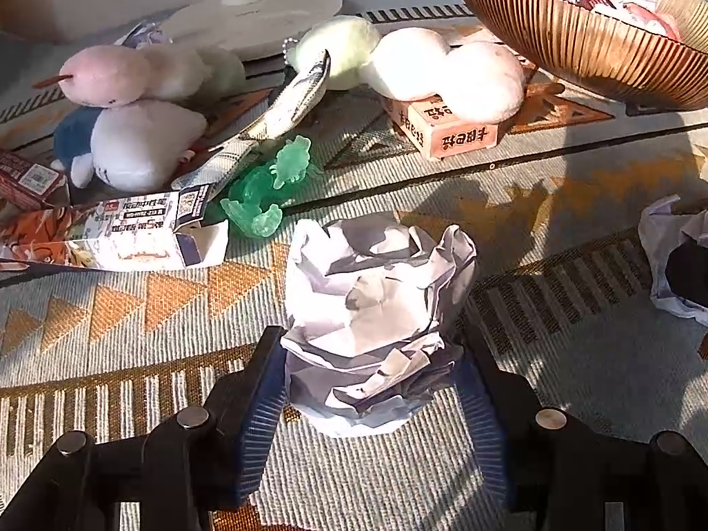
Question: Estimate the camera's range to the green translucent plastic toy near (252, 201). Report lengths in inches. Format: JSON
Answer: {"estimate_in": 6.2}

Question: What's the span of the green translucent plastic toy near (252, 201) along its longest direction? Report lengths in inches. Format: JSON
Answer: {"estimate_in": 1.6}

